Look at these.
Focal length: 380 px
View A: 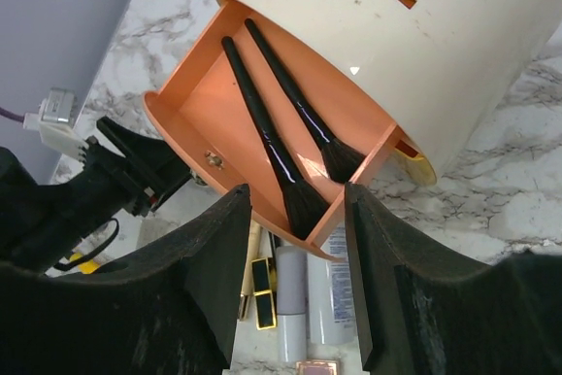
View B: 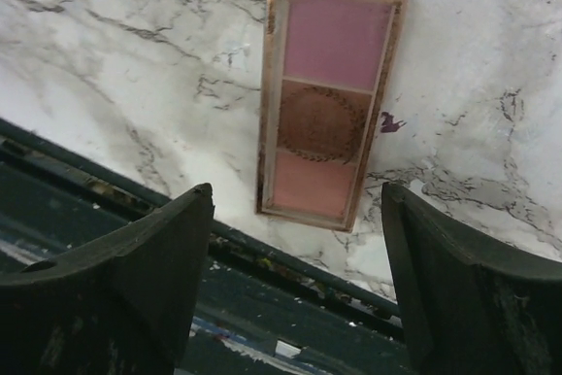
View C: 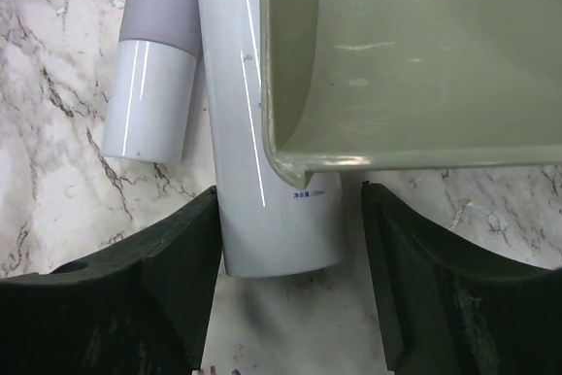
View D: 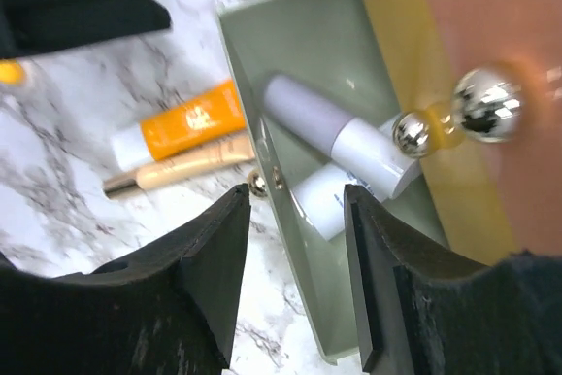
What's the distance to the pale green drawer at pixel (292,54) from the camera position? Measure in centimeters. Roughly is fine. Maybe 26 cm.
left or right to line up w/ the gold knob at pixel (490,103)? Right, no doubt.
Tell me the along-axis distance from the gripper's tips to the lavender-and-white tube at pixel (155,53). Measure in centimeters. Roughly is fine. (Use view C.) Roughly 4 cm ahead of the tips.
